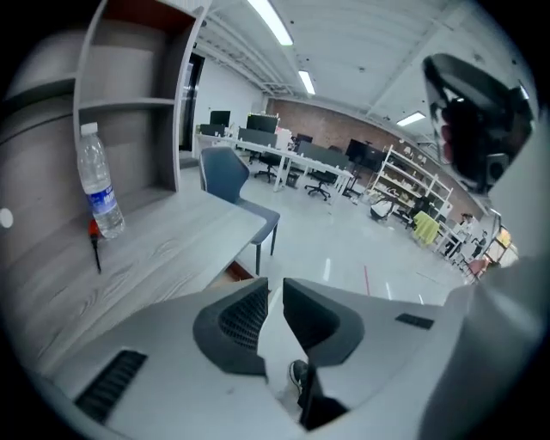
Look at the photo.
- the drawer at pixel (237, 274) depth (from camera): 14.8 in.
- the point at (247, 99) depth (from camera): 130.3 in.
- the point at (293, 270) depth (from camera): 45.6 in.
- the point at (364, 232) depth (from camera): 81.1 in.
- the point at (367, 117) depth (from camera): 119.5 in.
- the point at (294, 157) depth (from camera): 83.0 in.
